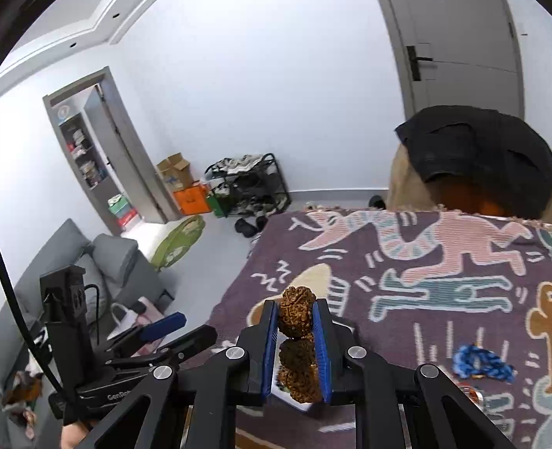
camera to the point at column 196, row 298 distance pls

About 1519 mm from the camera.

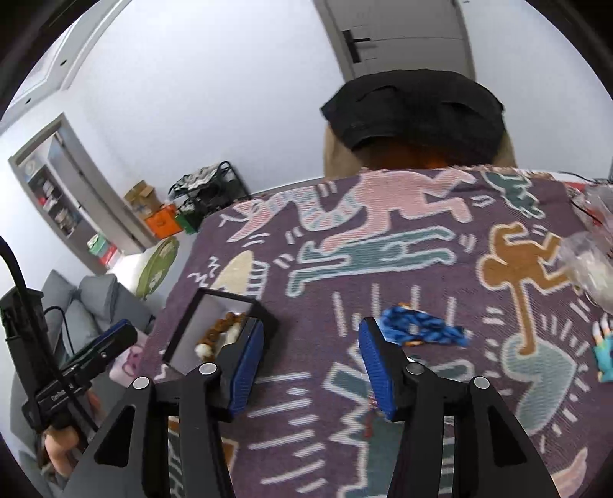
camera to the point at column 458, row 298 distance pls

About 225 mm from the camera.

